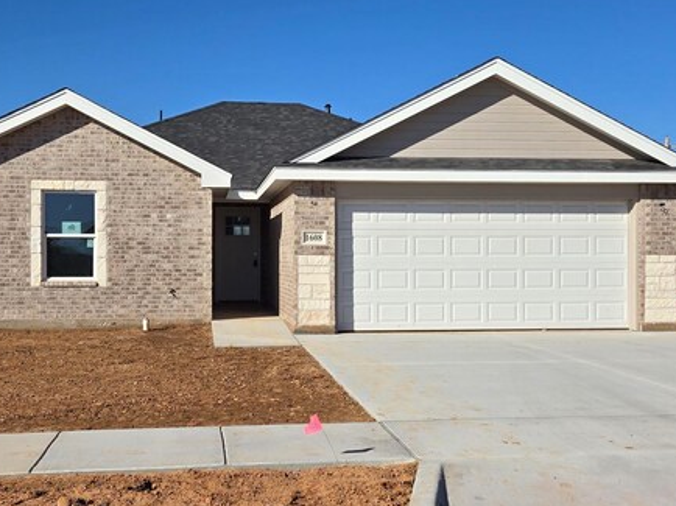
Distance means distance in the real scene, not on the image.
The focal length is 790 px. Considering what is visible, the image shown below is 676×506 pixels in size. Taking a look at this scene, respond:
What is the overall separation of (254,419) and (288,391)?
1.44 meters

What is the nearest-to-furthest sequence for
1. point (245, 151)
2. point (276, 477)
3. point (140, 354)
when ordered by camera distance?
point (276, 477) → point (140, 354) → point (245, 151)

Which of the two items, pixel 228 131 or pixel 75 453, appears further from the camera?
pixel 228 131

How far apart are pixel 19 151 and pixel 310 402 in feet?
31.0

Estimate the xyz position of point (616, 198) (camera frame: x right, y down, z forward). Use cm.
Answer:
(533, -105, 1518)

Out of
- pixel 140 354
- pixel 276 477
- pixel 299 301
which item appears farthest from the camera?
pixel 299 301

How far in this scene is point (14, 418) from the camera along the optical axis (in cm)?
761

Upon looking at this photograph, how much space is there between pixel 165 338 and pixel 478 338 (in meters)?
5.52

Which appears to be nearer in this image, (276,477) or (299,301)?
(276,477)

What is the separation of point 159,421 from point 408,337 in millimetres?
7066

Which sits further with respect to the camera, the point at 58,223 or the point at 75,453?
the point at 58,223

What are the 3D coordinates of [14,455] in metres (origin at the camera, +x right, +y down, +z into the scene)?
(-2.58, 1.62, 6.22)

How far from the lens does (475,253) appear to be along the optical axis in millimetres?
14825

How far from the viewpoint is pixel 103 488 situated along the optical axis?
18.0 feet

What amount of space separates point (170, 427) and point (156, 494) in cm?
191

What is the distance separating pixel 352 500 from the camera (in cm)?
529

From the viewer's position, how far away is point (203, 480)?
570 centimetres

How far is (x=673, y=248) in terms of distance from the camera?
15.0 m

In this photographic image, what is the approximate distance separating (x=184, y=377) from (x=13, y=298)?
22.1 feet

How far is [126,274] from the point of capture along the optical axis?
15.4 m

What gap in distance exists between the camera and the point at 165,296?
15589mm

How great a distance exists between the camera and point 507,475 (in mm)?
5995

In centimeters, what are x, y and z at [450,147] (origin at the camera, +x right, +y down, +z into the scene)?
(216, -203, 1507)
